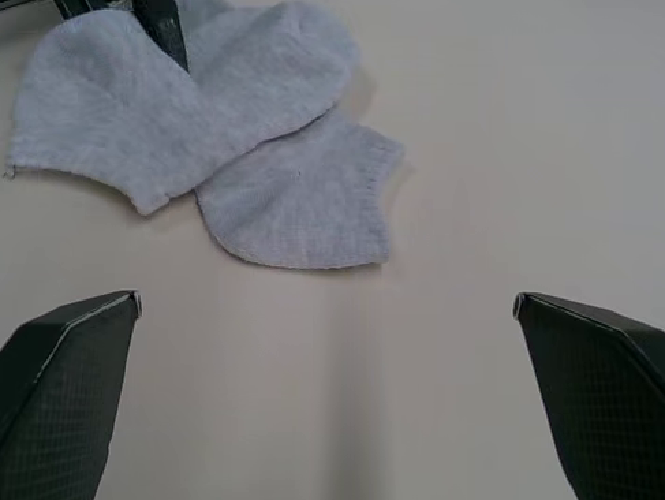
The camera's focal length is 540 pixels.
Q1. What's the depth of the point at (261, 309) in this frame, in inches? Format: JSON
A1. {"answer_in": 7.2}

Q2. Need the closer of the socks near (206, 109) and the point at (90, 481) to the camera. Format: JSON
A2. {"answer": "point at (90, 481)"}

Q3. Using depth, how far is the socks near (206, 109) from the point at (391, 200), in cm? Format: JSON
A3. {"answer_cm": 9.2}

